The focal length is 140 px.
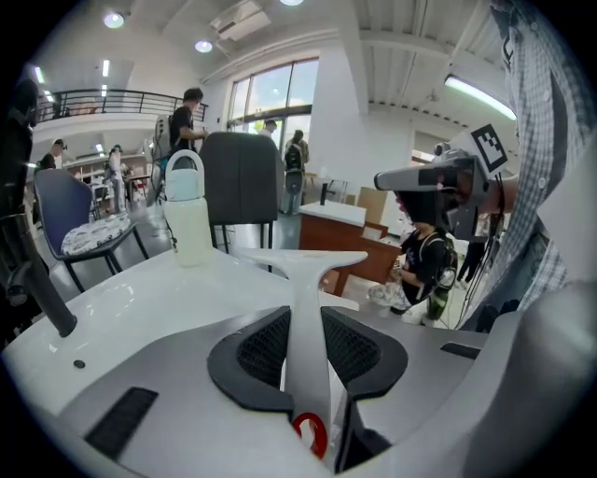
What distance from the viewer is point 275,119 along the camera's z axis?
3179 millimetres

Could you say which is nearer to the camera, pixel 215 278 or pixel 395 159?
pixel 215 278

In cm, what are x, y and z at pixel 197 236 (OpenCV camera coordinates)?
(-20.0, -0.2, 23.3)

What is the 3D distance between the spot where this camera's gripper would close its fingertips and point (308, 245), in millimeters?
862

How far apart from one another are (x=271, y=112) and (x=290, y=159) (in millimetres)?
2530

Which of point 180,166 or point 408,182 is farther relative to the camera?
point 180,166

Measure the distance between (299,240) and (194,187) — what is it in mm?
807

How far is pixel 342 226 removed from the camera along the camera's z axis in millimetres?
814

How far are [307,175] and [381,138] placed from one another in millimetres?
1810

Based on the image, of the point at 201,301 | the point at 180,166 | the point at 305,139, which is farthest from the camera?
the point at 305,139

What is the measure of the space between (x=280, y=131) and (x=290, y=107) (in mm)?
695

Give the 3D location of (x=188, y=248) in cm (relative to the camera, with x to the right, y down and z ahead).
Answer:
(-21.5, 2.1, 22.5)

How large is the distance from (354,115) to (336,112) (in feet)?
1.366

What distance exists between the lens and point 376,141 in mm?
2404

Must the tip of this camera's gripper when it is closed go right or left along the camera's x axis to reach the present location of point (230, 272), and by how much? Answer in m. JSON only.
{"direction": "left", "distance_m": 0.145}

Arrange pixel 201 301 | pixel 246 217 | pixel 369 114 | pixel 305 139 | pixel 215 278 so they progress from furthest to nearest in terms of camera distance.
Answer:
1. pixel 305 139
2. pixel 369 114
3. pixel 246 217
4. pixel 215 278
5. pixel 201 301

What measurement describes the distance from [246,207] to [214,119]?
5.301 metres

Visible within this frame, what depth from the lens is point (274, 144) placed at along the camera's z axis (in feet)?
1.756

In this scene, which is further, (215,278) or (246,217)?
(246,217)

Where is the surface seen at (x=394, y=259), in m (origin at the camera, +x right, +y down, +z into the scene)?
(0.553, 0.129, 0.758)

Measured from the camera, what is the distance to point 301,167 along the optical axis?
2201mm

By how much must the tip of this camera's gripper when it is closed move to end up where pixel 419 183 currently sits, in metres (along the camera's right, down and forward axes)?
(0.134, -0.119, 0.026)

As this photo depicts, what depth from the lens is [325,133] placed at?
2719 millimetres

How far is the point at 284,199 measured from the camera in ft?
8.521

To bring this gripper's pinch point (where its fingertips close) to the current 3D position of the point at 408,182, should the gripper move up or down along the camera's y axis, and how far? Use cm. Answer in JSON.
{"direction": "up", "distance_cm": 12.2}

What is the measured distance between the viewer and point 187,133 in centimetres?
84.4

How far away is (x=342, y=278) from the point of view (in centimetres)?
93.0
